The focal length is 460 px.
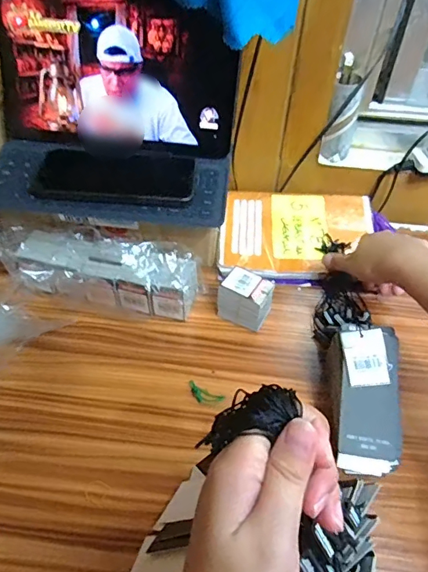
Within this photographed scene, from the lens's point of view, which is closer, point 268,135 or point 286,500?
point 286,500

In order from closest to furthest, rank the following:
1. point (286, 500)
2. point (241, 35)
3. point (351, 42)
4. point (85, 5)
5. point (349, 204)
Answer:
point (286, 500) < point (241, 35) < point (85, 5) < point (351, 42) < point (349, 204)

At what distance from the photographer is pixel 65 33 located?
1.625ft

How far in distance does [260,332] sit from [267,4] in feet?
1.035

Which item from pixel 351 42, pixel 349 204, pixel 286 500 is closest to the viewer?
pixel 286 500

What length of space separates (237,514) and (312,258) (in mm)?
434

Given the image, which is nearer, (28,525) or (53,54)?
(28,525)

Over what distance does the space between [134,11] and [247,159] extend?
0.743 feet

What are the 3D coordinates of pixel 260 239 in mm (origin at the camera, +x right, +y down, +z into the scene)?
(61, -61, 605)

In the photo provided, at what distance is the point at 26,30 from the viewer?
498mm

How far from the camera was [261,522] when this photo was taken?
0.612 feet

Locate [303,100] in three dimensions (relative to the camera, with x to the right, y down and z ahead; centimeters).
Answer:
(10.9, -22.6, 56.2)

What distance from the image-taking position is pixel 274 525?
0.185m

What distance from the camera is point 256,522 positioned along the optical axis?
0.187 m

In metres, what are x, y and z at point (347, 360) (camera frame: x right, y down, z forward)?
(0.121, 0.068, 0.423)

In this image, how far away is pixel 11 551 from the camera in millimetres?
374

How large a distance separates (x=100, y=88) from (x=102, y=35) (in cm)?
5.4

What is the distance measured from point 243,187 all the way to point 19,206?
0.303 m

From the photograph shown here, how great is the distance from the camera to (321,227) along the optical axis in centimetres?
61.3

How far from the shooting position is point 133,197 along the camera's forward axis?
1.605ft

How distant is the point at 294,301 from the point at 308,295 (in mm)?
20

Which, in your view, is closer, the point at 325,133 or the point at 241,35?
the point at 241,35

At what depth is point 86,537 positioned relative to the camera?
14.98 inches
